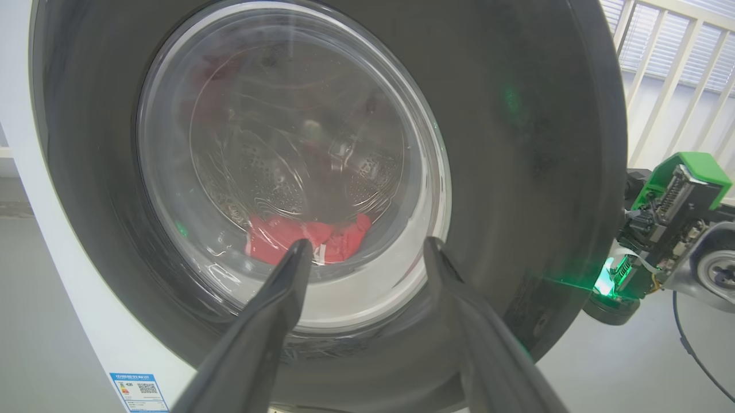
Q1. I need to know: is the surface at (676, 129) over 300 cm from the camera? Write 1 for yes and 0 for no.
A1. 0

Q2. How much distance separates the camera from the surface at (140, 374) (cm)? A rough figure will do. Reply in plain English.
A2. The range from the camera to the surface at (140, 374) is 38 cm.

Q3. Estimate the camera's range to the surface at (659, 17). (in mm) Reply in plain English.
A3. The surface at (659, 17) has a depth from the camera of 1051 mm.

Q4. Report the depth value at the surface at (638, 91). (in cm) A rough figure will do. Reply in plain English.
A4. The surface at (638, 91) is at a depth of 120 cm.

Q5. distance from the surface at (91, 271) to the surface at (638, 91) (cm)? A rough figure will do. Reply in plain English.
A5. The surface at (91, 271) and the surface at (638, 91) sit about 187 cm from each other.

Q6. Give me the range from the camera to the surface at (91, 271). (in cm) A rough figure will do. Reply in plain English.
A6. Along the camera's viewing axis, the surface at (91, 271) is 31 cm out.

